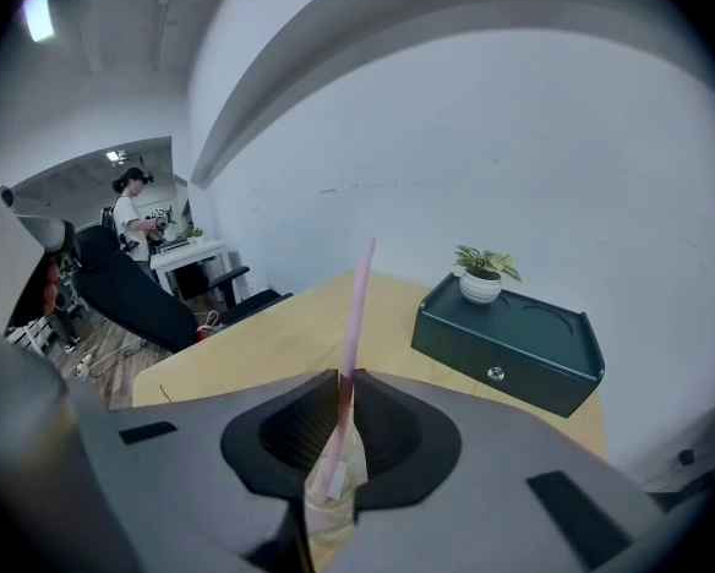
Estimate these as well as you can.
Which of these is closer to the viewer: the surface at [252, 135] or the surface at [361, 196]?

the surface at [361, 196]

How far is the surface at [508, 179] from where the picture was taken? A rough figure will do. Write numbers in words.

two hundred sixty-three millimetres

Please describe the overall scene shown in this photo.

The photo shows an indoor room seen through a wide-angle camera, with a gripper in the foreground holding a clear container that has a pink stick-like object in it. Beyond it is a light wooden table bearing a dark green box with a small potted plant on top, set against a pale wall. A black office chair stands to the left, and a person in a white top is standing in the background.

In terms of distance from the camera, does the surface at [479, 356] exceed the wooden table located at [256, 344]? Reply YES or NO.

NO

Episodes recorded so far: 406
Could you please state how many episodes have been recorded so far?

A total of 406 episodes have been recorded so far.

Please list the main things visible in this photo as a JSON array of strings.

["wooden table", "dark green box", "potted plant", "black office chair", "person", "white table", "pink stick-like object", "clear container", "gripper", "wall"]

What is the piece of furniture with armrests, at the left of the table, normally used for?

Sitting on.

